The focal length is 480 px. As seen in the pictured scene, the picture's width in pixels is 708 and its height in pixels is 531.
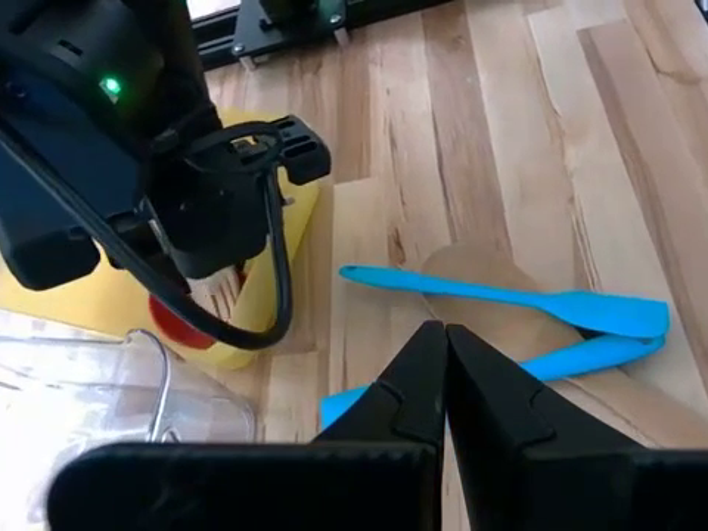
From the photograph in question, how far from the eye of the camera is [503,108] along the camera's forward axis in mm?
383

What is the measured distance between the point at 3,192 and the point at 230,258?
0.303 feet

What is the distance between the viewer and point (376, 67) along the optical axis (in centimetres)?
45.9

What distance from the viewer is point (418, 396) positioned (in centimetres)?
7.1

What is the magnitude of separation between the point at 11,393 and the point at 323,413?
0.921 feet

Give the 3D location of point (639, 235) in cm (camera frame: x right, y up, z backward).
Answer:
(18.6, 2.0, -29.4)

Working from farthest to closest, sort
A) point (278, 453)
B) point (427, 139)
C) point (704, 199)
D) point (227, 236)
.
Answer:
point (427, 139) > point (704, 199) > point (227, 236) > point (278, 453)

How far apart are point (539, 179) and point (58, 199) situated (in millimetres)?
292

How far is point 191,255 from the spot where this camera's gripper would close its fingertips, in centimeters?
16.0

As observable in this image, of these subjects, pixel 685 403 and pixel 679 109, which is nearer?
pixel 685 403

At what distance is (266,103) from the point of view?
1.599ft

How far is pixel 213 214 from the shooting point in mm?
239

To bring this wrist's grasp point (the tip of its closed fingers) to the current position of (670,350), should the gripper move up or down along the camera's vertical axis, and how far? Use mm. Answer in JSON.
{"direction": "down", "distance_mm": 29}

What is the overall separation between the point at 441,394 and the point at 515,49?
1.371 ft

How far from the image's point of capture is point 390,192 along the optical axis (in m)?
0.38

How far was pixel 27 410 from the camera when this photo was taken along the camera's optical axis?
1.305ft

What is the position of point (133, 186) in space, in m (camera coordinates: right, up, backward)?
(-0.078, 0.028, -0.179)

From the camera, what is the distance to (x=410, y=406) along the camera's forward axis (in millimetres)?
68

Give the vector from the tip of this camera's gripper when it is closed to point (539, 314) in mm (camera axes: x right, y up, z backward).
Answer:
(95, -11, -179)

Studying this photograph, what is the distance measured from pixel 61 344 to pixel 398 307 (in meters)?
0.29

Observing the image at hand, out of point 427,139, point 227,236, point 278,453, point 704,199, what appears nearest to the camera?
point 278,453

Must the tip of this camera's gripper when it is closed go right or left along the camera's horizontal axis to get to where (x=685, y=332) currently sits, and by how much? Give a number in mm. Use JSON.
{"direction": "right", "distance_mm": 171}

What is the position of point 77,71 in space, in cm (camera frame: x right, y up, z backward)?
(-8.6, 6.0, -15.6)

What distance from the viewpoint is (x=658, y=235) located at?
28.9cm

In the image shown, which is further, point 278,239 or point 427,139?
point 427,139

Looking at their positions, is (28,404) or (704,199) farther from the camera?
(28,404)

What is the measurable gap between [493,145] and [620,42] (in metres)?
0.14
